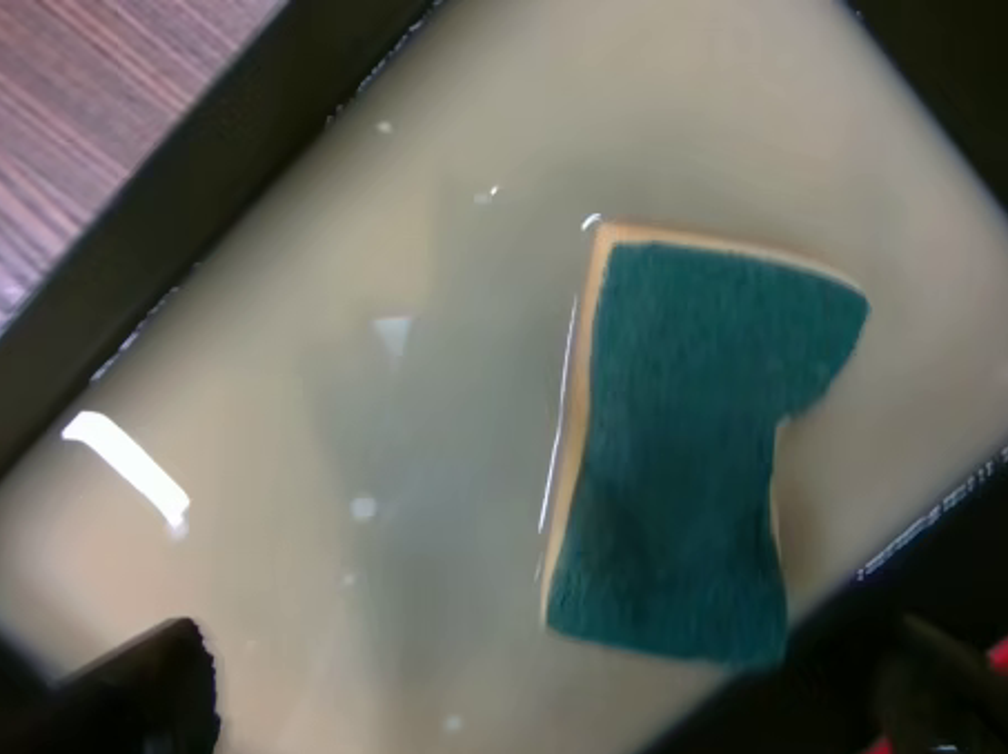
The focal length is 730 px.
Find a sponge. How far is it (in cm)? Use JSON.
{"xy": [719, 321], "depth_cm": 14.5}
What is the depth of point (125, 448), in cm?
17.6
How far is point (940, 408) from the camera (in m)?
0.179
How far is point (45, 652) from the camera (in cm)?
18.7
